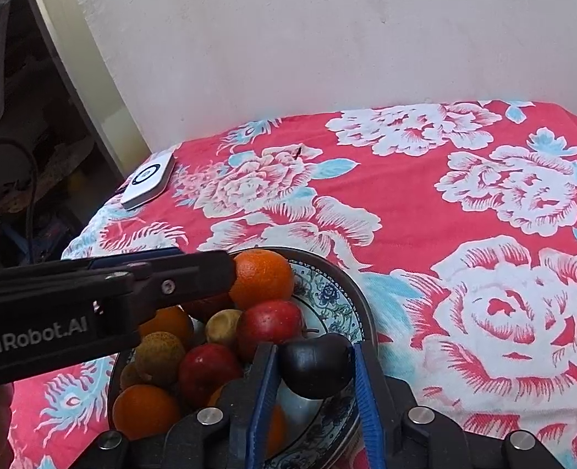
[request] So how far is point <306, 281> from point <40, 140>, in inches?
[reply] 139.7 in
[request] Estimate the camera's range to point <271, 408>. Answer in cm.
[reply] 9.2 cm
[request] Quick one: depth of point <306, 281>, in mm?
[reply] 182 mm
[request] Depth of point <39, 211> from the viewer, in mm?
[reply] 2113 mm
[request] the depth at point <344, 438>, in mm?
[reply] 105 mm
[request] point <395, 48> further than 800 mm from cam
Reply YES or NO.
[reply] NO
